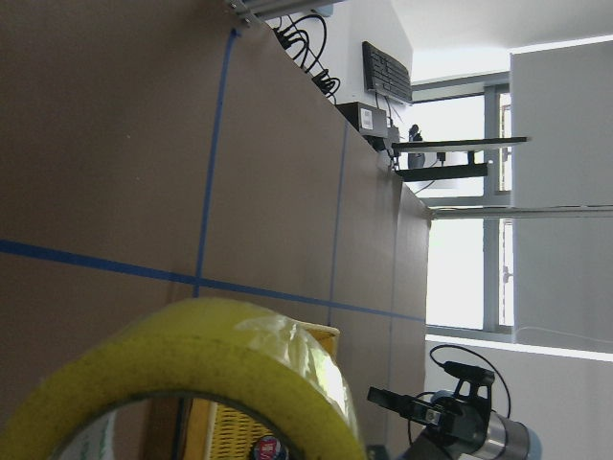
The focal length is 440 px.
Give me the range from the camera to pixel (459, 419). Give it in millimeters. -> 660 millimeters
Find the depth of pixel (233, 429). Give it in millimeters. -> 633 millimeters
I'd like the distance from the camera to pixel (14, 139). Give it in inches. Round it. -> 15 inches
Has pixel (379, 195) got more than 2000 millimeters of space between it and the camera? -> No
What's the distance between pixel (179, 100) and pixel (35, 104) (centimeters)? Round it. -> 18 centimeters
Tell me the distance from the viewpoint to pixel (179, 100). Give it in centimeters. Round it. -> 54 centimeters
